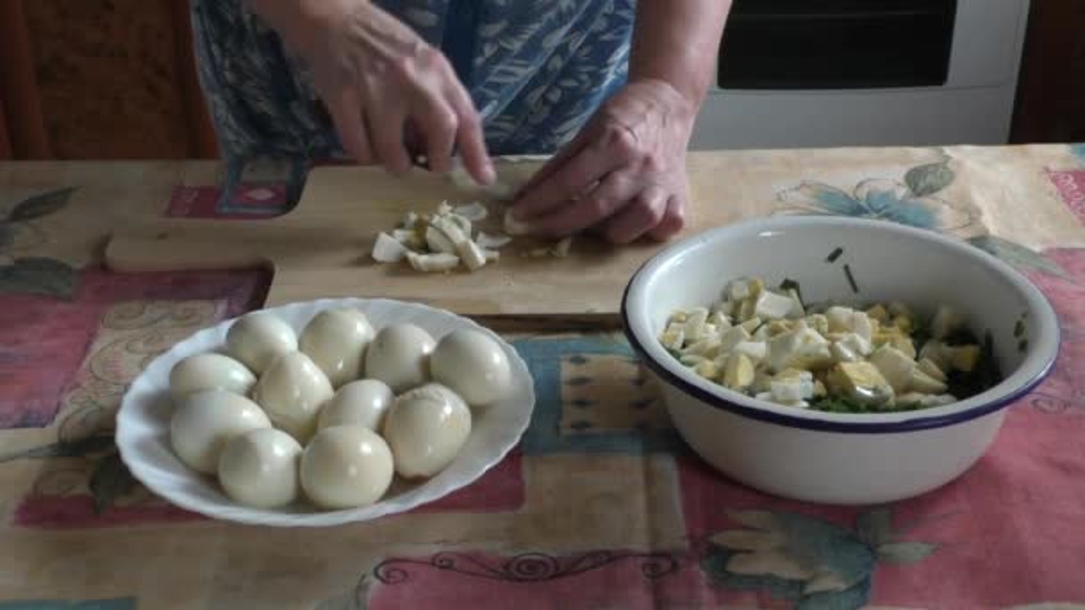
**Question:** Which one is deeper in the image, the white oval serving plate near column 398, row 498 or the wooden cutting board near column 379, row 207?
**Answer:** The wooden cutting board.

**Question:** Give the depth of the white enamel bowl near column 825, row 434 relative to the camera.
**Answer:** About 1.03 metres.

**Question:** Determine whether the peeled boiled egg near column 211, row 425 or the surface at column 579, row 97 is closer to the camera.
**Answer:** The peeled boiled egg near column 211, row 425.

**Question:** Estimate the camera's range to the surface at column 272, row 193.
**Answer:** About 1.49 metres.

